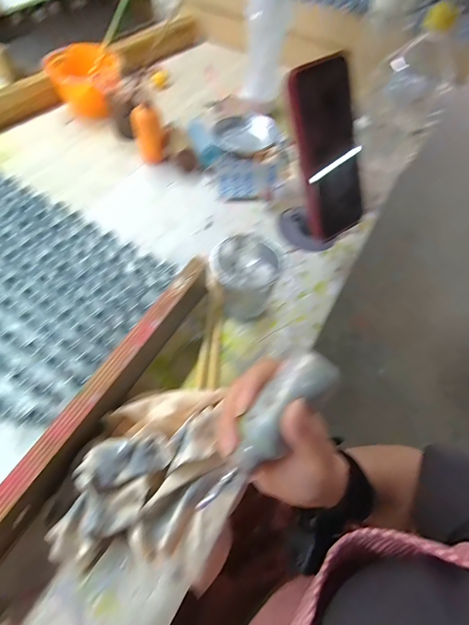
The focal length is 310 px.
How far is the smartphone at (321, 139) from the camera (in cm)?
33.5
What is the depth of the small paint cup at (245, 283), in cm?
32.1
